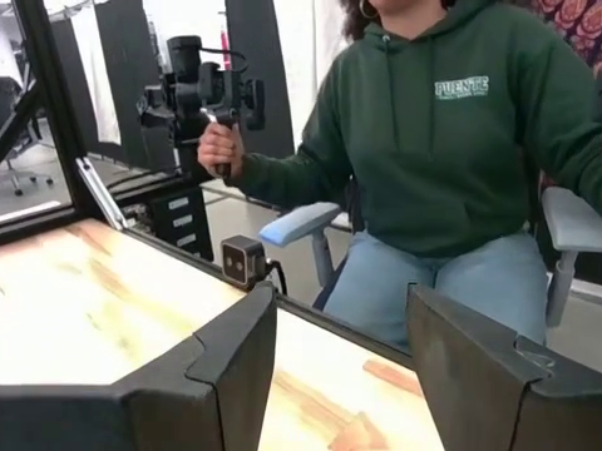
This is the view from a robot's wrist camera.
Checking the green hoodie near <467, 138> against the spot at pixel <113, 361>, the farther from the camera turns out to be the green hoodie near <467, 138>.
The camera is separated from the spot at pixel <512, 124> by 584 millimetres.
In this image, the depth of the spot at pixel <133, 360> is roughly 363 millimetres.
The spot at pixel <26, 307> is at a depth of 460 millimetres.
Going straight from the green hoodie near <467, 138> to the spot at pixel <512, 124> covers 67 millimetres.
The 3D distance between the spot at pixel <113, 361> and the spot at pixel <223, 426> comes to 353 millimetres.
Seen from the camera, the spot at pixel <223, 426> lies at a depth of 60 millimetres.
